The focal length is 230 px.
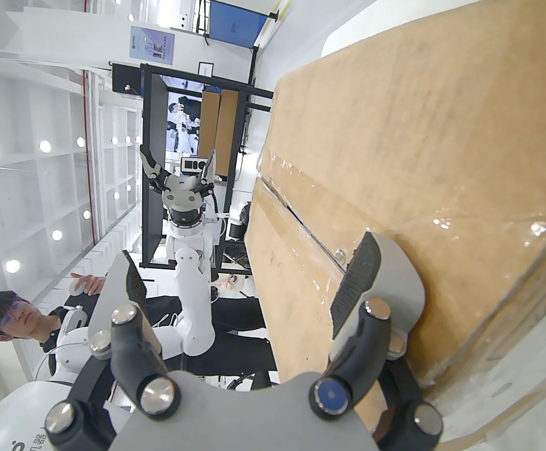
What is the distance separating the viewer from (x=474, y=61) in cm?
7.4

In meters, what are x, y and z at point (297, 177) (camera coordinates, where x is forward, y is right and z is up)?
(0.204, 0.020, 0.039)

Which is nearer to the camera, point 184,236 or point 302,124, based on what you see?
point 302,124

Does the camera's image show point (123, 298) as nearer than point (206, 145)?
Yes

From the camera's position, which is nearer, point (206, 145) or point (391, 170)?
point (391, 170)

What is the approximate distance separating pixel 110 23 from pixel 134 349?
14.541 feet

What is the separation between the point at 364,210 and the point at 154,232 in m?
0.997

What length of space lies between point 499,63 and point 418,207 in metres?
0.050

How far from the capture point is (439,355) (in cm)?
7.7

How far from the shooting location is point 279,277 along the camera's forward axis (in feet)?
0.769

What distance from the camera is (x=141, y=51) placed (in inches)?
119.53

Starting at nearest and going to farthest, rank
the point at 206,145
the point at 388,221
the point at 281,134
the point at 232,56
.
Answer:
the point at 388,221
the point at 281,134
the point at 206,145
the point at 232,56

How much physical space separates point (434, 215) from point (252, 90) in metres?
0.906

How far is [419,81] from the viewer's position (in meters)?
0.095

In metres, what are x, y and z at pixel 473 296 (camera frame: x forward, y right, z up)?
(0.070, 0.058, -0.021)

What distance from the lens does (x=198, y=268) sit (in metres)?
0.541

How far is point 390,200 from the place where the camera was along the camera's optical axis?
10.5 cm

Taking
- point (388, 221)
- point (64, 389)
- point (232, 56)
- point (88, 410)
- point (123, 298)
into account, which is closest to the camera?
point (88, 410)

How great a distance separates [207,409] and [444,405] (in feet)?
0.280

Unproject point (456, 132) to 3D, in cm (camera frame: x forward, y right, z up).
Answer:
(7.9, 6.1, 3.0)

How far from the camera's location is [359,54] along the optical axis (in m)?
0.134

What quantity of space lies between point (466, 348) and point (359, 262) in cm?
4.1

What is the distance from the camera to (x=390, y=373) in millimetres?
79
